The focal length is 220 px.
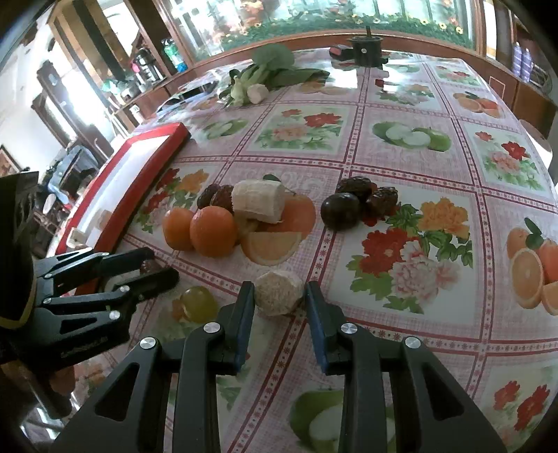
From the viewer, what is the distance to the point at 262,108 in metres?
0.27

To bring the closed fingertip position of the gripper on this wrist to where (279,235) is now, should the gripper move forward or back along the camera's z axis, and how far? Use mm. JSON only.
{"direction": "forward", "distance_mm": 25}

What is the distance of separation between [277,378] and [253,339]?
2.9 centimetres

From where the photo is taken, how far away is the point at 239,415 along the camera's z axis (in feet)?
0.31

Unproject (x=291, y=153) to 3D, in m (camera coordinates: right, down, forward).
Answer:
(0.014, -0.076, 0.196)

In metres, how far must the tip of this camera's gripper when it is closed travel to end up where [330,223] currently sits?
0.06

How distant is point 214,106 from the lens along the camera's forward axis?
33.2 centimetres

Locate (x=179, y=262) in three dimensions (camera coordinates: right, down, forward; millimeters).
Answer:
(-83, 26, 167)

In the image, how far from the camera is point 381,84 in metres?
0.24

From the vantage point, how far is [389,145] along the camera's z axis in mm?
169

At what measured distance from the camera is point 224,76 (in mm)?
444

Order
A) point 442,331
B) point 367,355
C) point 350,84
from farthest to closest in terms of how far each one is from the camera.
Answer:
point 350,84 > point 442,331 > point 367,355

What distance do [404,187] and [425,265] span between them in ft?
0.21

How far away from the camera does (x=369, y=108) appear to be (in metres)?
0.21

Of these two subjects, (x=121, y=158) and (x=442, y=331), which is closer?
(x=442, y=331)

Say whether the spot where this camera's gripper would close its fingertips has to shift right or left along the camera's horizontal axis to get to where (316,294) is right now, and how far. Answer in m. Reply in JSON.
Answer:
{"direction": "right", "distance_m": 0.019}

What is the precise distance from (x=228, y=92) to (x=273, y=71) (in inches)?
3.65

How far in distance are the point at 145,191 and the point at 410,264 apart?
0.967 ft

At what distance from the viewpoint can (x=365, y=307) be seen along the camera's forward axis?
0.11m

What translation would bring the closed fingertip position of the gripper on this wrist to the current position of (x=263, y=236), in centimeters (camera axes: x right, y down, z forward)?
(-1.1, -3.4, 2.9)

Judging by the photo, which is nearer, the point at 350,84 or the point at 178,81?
the point at 350,84

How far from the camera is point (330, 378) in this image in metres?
0.10

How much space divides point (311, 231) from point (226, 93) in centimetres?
30.5

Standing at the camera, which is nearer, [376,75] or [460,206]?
[460,206]

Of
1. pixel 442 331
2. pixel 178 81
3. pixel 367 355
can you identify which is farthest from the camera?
pixel 178 81

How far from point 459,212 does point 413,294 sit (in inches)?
2.99

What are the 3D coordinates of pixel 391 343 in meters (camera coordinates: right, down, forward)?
(0.046, 0.045, 0.069)
